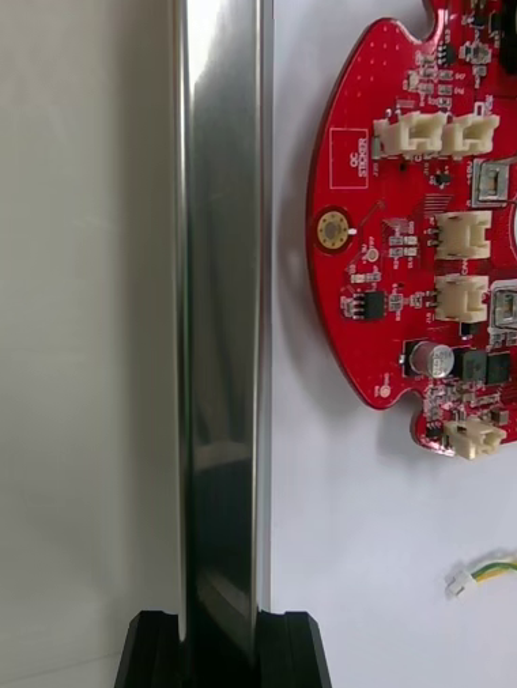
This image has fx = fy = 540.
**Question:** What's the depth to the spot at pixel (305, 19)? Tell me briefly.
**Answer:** Depth: 0.114 m.

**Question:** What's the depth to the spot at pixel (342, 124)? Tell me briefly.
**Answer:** Depth: 0.113 m.

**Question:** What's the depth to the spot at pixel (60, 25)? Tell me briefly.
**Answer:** Depth: 0.097 m.

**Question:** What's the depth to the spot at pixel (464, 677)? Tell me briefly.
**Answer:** Depth: 0.155 m.

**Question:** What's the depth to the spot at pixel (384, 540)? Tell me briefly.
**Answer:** Depth: 0.140 m.

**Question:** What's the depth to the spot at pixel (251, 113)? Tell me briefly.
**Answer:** Depth: 0.077 m.

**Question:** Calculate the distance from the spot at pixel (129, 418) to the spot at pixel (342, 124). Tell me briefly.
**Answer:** Somewhere around 0.075 m.

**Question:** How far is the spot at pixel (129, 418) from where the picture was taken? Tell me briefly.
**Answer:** It's roughly 0.112 m from the lens.

